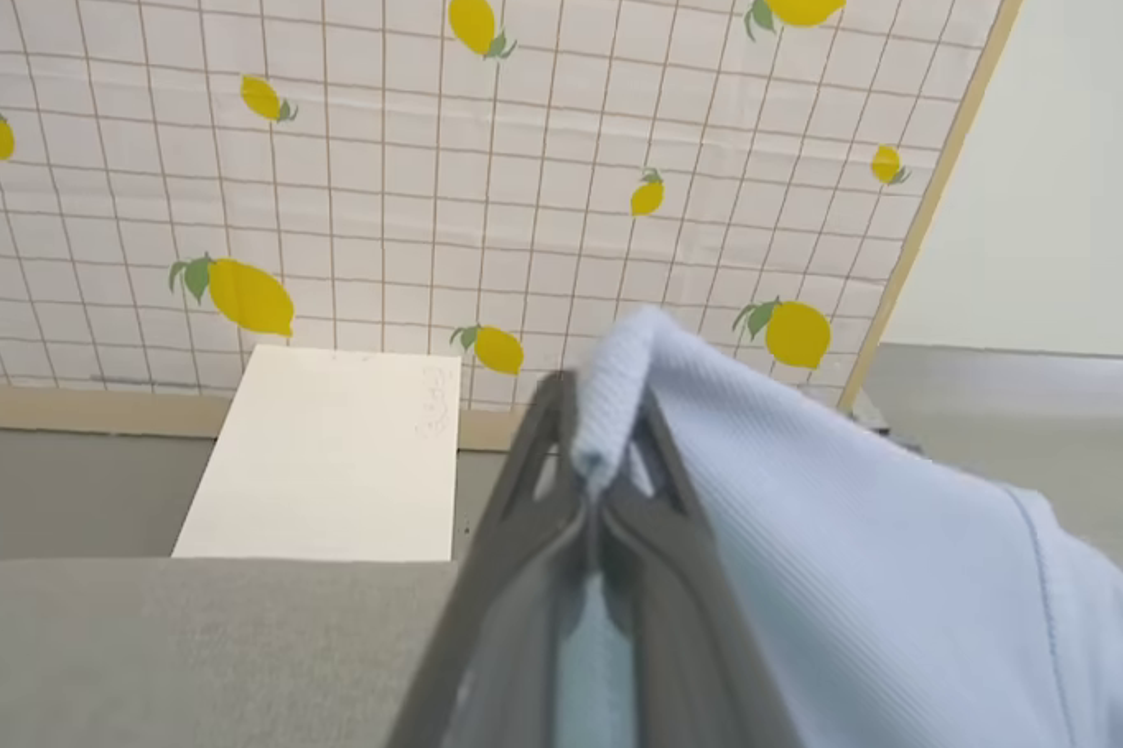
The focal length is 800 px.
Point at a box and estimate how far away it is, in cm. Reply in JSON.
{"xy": [325, 458], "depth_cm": 74.9}
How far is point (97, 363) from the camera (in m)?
0.863
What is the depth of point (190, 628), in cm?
36.1
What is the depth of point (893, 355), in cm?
131.2
